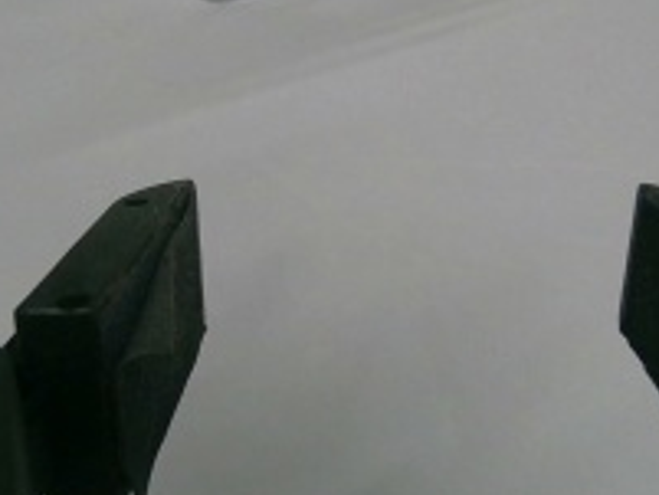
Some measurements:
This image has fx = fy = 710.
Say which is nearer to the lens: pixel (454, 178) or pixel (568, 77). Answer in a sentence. Of the two, pixel (454, 178) and pixel (568, 77), the one nearest the camera is pixel (454, 178).
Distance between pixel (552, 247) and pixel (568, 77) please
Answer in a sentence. Pixel (552, 247) and pixel (568, 77) sit about 7.1 centimeters from each other.
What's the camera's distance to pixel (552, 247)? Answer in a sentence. Measured from the camera, pixel (552, 247) is 18.4 centimeters away.
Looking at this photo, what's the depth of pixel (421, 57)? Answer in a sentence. Pixel (421, 57) appears at a camera distance of 22.2 centimeters.
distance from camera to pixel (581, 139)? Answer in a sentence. Pixel (581, 139) lies at roughly 20.8 centimeters from the camera.
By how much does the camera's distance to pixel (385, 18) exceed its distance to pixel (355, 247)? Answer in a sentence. Relative to the camera, pixel (385, 18) is deeper than pixel (355, 247) by 5.4 centimeters.
